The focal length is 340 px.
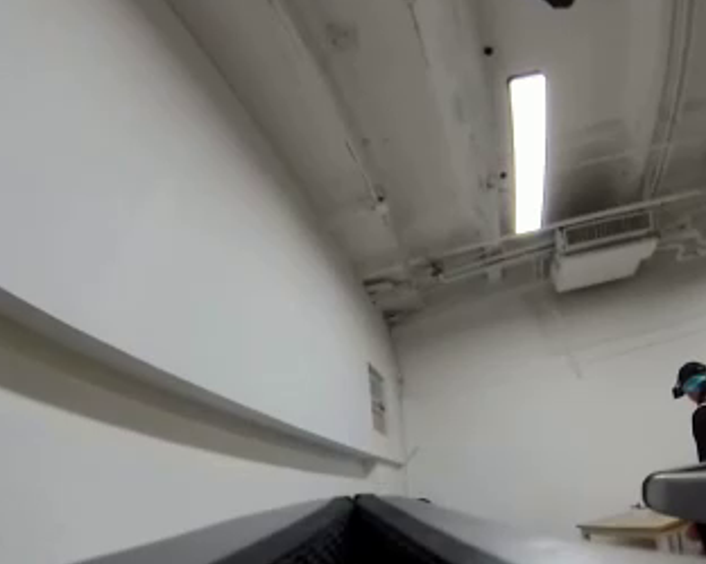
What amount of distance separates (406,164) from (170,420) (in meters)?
2.247

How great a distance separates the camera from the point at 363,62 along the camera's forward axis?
6.224 feet

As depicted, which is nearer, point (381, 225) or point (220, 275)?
point (220, 275)

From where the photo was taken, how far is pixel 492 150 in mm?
2306

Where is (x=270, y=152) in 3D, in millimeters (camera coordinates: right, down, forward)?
(-495, -797, 2015)

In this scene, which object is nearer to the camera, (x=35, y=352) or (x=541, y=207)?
(x=35, y=352)

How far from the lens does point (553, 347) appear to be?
2.956 m

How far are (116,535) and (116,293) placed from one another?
652 mm

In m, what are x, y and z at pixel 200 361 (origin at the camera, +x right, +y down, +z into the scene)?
(-0.479, 0.240, 0.981)

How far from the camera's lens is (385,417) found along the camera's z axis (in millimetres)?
2680

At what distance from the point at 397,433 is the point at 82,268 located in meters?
2.811

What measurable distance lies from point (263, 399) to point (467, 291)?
2.935 m

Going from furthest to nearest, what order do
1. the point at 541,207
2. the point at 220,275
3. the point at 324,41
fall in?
1. the point at 541,207
2. the point at 324,41
3. the point at 220,275

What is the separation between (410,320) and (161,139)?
3091 millimetres

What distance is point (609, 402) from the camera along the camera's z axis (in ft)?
8.109

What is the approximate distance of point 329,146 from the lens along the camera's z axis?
2.082m

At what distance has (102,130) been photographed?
84.8 cm

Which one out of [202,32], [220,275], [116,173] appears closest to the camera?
[116,173]

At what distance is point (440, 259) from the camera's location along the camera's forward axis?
2.941 m

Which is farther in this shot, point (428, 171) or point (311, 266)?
point (428, 171)

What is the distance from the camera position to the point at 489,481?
2.513 metres

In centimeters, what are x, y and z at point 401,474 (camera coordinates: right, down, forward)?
(46.3, 175.3, 278.4)

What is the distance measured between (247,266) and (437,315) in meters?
2.649
